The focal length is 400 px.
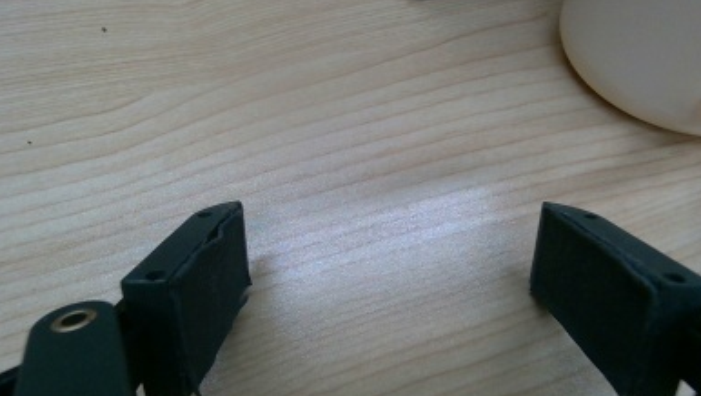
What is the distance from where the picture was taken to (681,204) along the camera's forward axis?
116 millimetres

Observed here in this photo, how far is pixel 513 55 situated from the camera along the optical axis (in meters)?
0.146

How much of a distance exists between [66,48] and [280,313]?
134mm

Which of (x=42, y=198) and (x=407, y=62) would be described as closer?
(x=42, y=198)

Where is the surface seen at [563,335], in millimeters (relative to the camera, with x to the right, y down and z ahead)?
(54, 35, 98)

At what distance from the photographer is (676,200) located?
11.6 cm

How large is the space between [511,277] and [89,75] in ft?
0.514

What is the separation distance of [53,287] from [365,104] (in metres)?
0.106

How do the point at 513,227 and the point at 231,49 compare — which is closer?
the point at 513,227

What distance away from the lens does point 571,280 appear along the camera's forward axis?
77 millimetres

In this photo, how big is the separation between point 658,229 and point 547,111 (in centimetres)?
4.9

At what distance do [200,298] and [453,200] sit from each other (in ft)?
0.250

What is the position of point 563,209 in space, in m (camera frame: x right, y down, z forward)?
(0.045, 0.002, 0.083)

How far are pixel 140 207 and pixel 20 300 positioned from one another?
0.122 feet

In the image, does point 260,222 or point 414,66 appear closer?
point 260,222

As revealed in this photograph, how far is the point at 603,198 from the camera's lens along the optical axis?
0.117 meters

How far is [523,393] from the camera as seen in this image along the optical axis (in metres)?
0.092

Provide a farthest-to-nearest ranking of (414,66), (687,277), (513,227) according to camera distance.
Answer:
1. (414,66)
2. (513,227)
3. (687,277)

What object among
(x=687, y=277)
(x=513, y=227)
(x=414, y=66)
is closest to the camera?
(x=687, y=277)

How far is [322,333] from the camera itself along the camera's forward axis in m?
0.099

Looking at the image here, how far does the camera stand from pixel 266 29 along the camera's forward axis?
0.154 metres

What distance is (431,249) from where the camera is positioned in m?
0.109

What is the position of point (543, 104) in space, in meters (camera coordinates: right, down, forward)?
(0.066, -0.032, 0.135)
